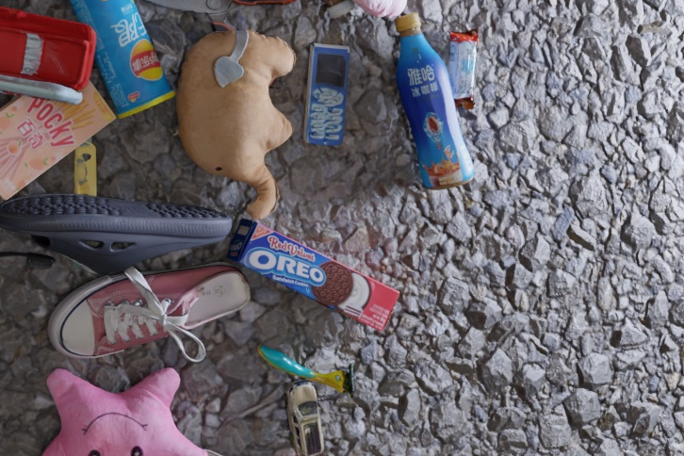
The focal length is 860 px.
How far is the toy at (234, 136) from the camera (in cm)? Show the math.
Edge pixels: (255, 31), (249, 215)
Real span parallel to the image plane ~ 21.5 cm
Apparent span = sqrt((255 - 249)**2 + (215 - 31)**2) = 184 px
Distance = focal length * real span / apparent span = 860 * 21.5 / 184 = 100.5 cm
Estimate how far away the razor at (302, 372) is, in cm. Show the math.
Edge pixels: (260, 355), (353, 377)
Real span parallel to the image plane ~ 11.8 cm
Apparent span = sqrt((353 - 260)**2 + (377 - 355)**2) = 96 px
Distance = focal length * real span / apparent span = 860 * 11.8 / 96 = 105.7 cm
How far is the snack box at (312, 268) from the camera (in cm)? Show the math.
Edge pixels: (232, 236), (391, 311)
Real span parallel to the image plane ~ 21.4 cm
Apparent span = sqrt((391 - 232)**2 + (311 - 236)**2) = 176 px
Distance = focal length * real span / apparent span = 860 * 21.4 / 176 = 104.6 cm
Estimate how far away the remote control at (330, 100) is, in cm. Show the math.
Edge pixels: (330, 44), (322, 144)
Real span parallel to the image plane ~ 12.4 cm
Apparent span = sqrt((330 - 322)**2 + (144 - 44)**2) = 100 px
Distance = focal length * real span / apparent span = 860 * 12.4 / 100 = 106.6 cm
